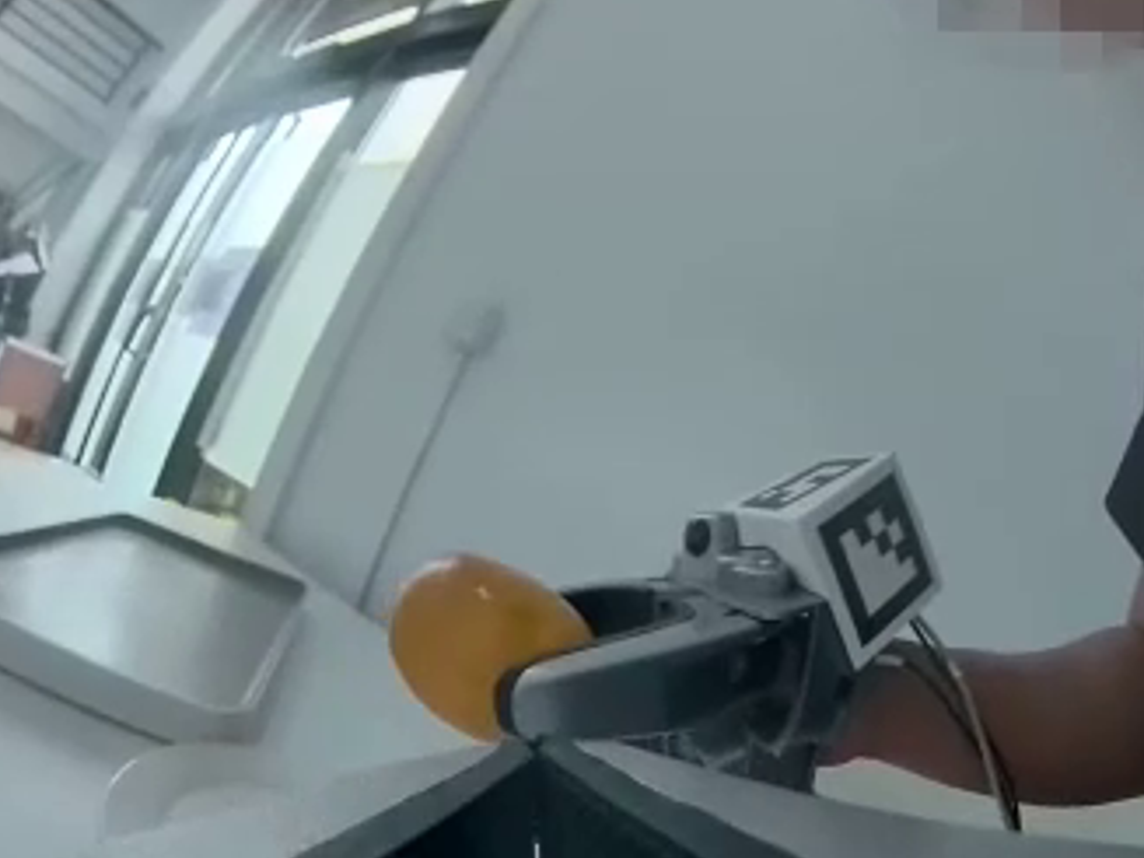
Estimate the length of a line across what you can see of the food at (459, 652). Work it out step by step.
Actual span ≈ 6.3 cm
Endpoints: (415, 699), (531, 578)
Apparent span = sqrt((531 - 415)^2 + (699 - 578)^2) = 168 px
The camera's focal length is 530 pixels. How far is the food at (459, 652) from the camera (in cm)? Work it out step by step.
Distance = focal length * actual span / apparent span = 530 * 6.3 / 168 = 19.9 cm
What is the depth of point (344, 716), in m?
0.424
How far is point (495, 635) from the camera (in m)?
0.183
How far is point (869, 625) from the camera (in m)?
0.176
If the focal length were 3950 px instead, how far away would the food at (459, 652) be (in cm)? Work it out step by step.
Distance = focal length * actual span / apparent span = 3950 * 6.3 / 168 = 148.1 cm
